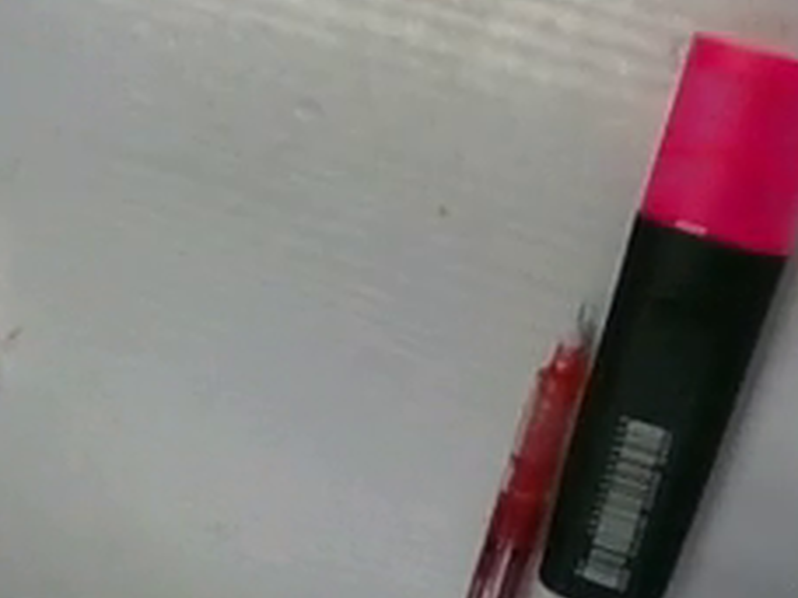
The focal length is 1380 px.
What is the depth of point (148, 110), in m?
0.272
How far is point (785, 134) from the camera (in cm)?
22.9
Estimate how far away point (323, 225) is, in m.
0.268
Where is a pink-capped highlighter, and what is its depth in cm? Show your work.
Location: (750, 120)
Edge pixels: (615, 308), (755, 352)
Size in the image = sqrt((755 - 615)^2 + (352 - 308)^2) = 147 px
Actual size ≈ 2.6 cm
Depth = focal length * actual size / size in the image = 1380 * 2.6 / 147 = 24.4 cm
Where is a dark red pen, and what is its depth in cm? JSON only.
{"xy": [516, 522], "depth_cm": 26.6}
